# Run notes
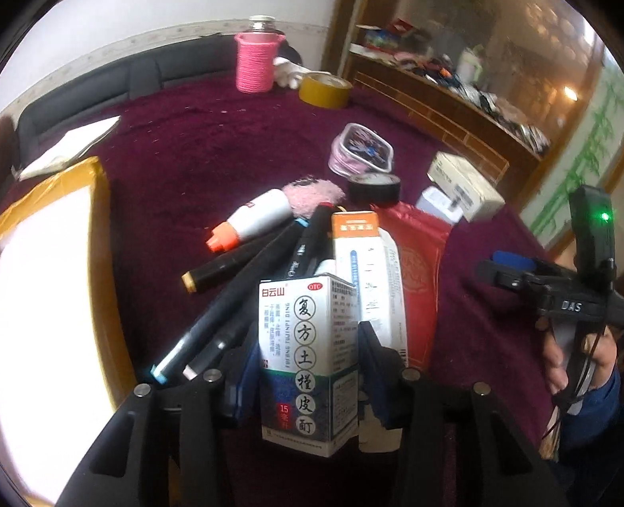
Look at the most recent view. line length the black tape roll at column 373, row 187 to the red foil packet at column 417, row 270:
90mm
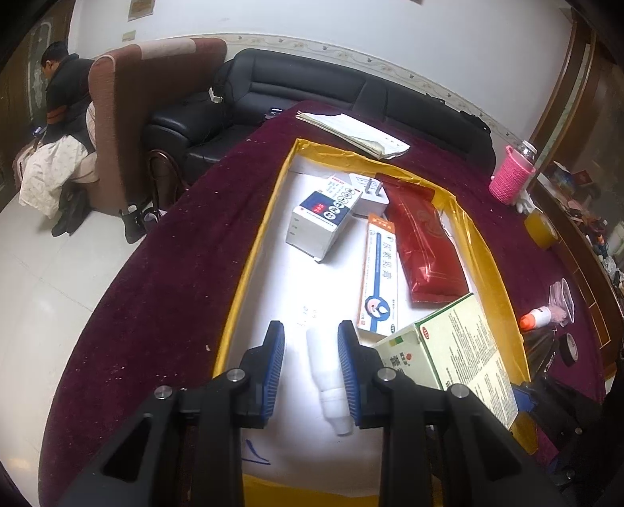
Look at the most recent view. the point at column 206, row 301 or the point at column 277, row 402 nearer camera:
the point at column 277, row 402
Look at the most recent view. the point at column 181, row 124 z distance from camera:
891mm
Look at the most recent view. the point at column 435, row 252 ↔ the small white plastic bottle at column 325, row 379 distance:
154mm
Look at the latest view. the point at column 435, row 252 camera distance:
207mm
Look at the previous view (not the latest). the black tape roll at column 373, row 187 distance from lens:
216mm
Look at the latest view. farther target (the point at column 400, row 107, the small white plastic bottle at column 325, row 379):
the point at column 400, row 107
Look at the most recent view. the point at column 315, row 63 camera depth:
1134mm
